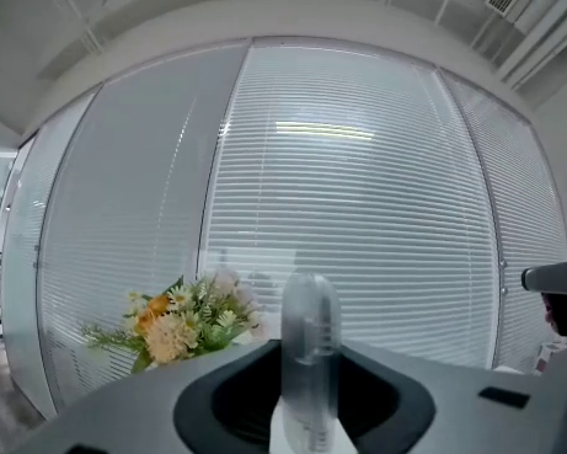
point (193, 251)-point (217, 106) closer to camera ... point (193, 251)
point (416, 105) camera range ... 62 centimetres
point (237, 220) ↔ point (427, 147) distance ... 73 centimetres
